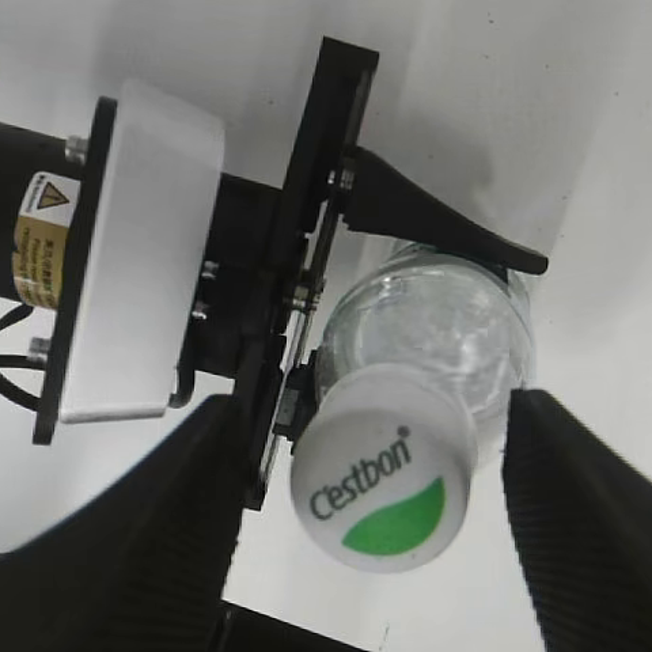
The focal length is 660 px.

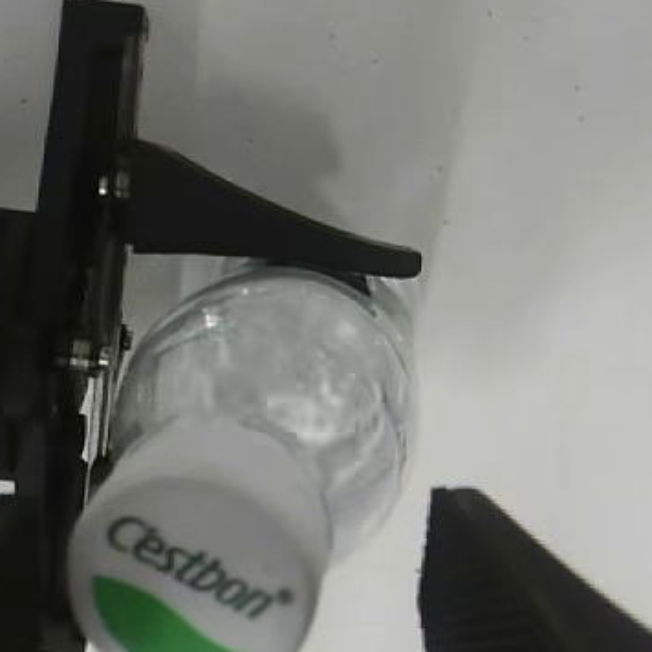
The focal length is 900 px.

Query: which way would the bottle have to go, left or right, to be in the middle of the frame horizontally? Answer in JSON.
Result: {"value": "right"}
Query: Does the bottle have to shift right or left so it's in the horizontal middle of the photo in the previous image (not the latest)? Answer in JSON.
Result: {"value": "left"}
